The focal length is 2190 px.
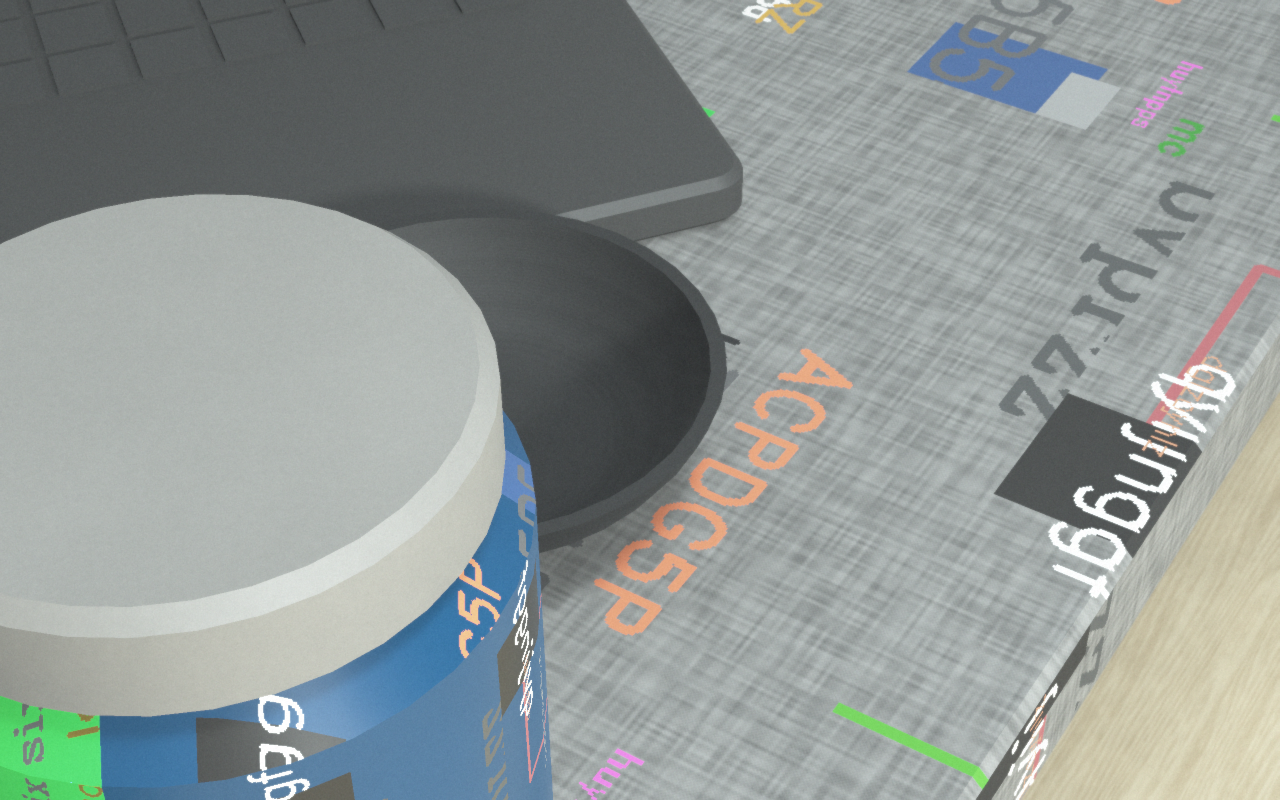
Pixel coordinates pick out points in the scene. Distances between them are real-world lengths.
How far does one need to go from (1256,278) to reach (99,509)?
1.019 feet

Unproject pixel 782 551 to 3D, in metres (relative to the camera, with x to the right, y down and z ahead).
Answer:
(0.026, 0.028, 0.401)

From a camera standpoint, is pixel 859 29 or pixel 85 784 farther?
pixel 859 29

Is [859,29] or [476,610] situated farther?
[859,29]

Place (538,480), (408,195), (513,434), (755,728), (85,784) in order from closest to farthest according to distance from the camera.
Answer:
(85,784) < (513,434) < (755,728) < (538,480) < (408,195)

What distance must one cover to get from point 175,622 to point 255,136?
29.4 centimetres

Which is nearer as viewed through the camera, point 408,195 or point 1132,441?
point 1132,441

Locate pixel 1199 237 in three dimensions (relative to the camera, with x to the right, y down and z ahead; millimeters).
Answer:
(120, -35, 471)

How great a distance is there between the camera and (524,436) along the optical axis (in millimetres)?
420

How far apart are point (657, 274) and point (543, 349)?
29mm

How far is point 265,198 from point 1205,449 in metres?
0.236

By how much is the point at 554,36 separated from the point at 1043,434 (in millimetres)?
160

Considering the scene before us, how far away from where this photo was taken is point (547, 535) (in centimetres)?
37.3

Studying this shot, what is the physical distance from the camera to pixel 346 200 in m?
0.464

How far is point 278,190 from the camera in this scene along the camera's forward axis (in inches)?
18.37

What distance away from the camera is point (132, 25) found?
515 millimetres

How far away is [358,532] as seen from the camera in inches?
8.18

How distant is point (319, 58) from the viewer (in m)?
0.505

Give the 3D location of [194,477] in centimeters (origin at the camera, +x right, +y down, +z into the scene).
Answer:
(-4.3, 0.8, 21.4)

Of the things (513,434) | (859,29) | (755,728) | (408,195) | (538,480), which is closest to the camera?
(513,434)

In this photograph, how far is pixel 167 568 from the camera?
0.671ft

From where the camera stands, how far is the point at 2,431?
21.9cm

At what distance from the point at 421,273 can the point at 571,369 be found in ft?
0.644
